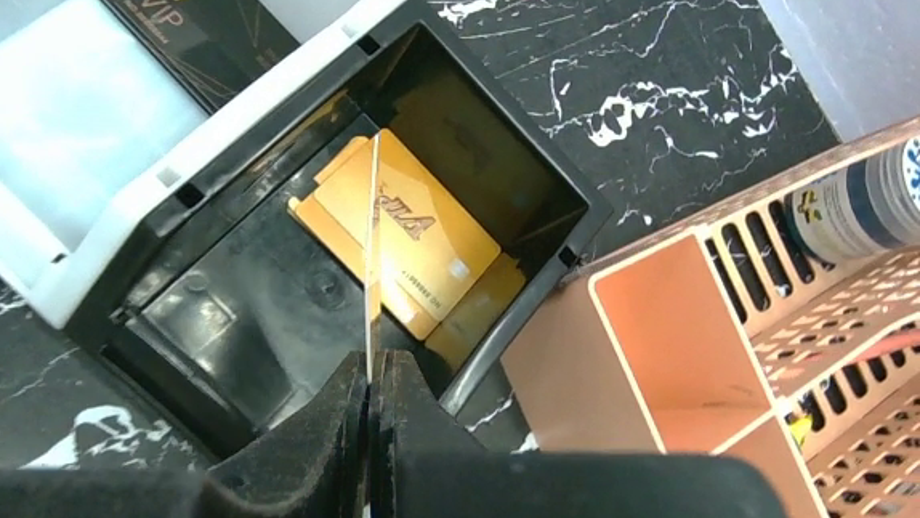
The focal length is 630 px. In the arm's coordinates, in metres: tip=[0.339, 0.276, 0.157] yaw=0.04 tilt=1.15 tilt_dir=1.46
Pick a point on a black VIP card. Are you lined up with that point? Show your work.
Black VIP card: at (199, 20)
Where the gripper would land if lowered vertically: (278, 402)
Offset right in the picture ≈ -0.046 m
Offset up in the picture ≈ 0.171 m
Picture right, in the arm's axes = (cos(yaw), sin(yaw)) = (cos(0.04), sin(0.04)) = (0.999, 0.040)
Picture up, in the arm's axes = (-sin(yaw), cos(yaw)) = (-0.040, 0.999)
Move = offset right × picture right + offset up × picture up = -0.046 × (0.999, 0.040) + 0.171 × (-0.040, 0.999) = (-0.053, 0.169) m
Goal = tip + move = (0.339, 0.276) + (-0.053, 0.169) = (0.286, 0.445) m
Distance to move = √((-0.053)² + 0.169²) = 0.177 m
Lined up (within 0.02 m)? 0.177 ≥ 0.02, so no
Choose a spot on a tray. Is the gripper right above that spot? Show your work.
Tray: at (728, 332)
Where the gripper would land if lowered vertically: (278, 402)
Offset right in the picture ≈ 0.172 m
Offset up in the picture ≈ 0.026 m
Picture right, in the arm's axes = (cos(yaw), sin(yaw)) = (cos(0.04), sin(0.04)) = (0.999, 0.040)
Picture up, in the arm's axes = (-sin(yaw), cos(yaw)) = (-0.040, 0.999)
Move = offset right × picture right + offset up × picture up = 0.172 × (0.999, 0.040) + 0.026 × (-0.040, 0.999) = (0.171, 0.033) m
Goal = tip + move = (0.339, 0.276) + (0.171, 0.033) = (0.510, 0.309) m
Distance to move = √(0.171² + 0.033²) = 0.174 m
Lined up (within 0.02 m)? 0.174 ≥ 0.02, so no
